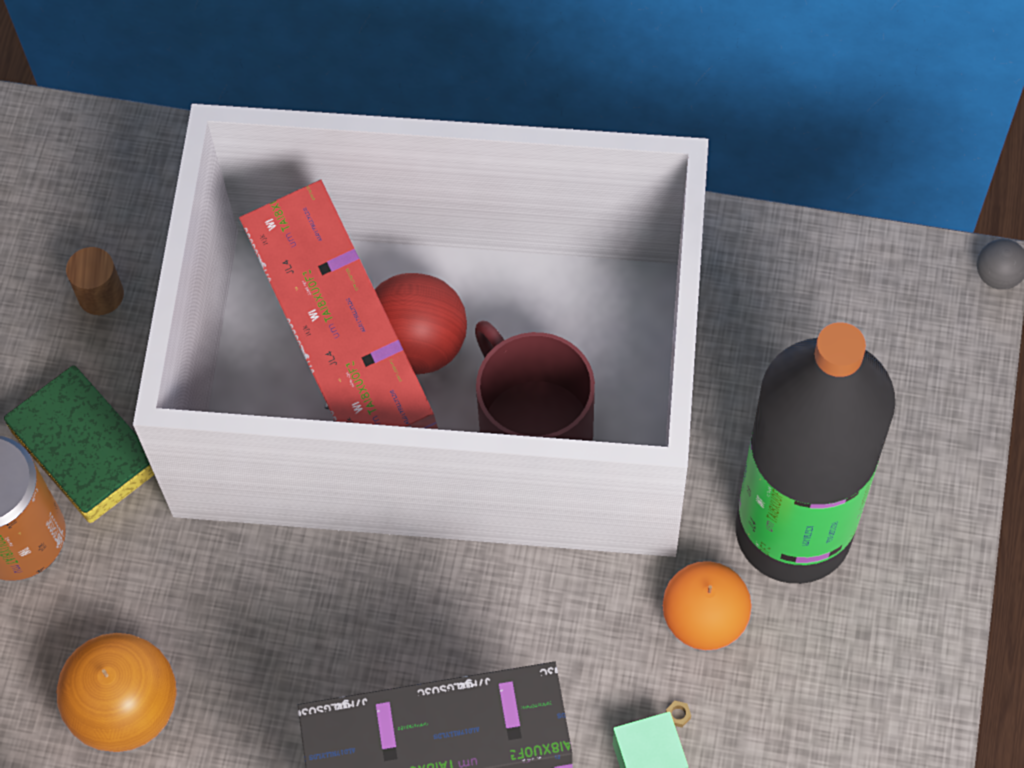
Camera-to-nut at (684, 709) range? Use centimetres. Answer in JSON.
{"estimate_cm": 157}
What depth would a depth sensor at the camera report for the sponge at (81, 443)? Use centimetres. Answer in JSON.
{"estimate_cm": 165}
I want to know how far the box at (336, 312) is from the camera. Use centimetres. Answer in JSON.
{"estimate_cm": 156}
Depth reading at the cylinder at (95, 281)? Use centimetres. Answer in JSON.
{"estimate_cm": 169}
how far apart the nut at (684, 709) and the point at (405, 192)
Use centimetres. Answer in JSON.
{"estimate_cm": 44}
